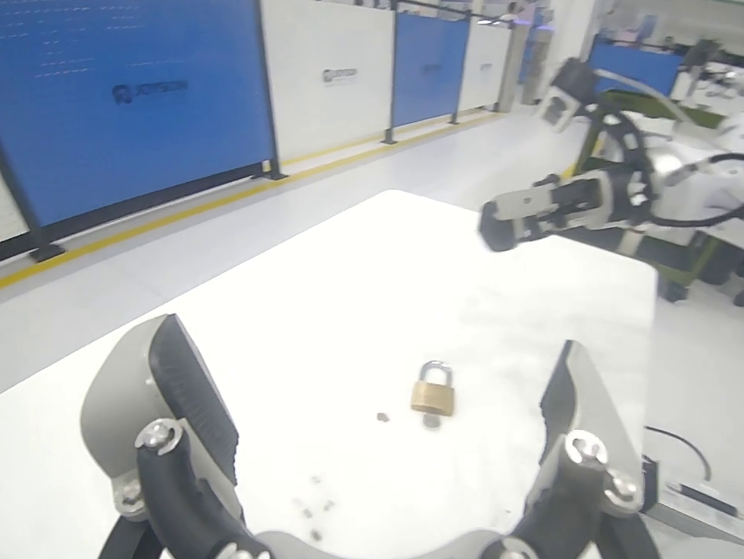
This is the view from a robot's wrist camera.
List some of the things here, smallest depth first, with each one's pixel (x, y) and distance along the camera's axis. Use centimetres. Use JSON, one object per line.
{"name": "brass padlock", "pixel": [426, 397], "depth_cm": 38.4}
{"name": "green cart", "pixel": [678, 265], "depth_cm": 162.0}
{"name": "blue partition panel", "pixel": [429, 55], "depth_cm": 346.8}
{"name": "white partition panel", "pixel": [487, 45], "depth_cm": 407.8}
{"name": "blue partition panel", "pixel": [658, 70], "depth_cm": 417.5}

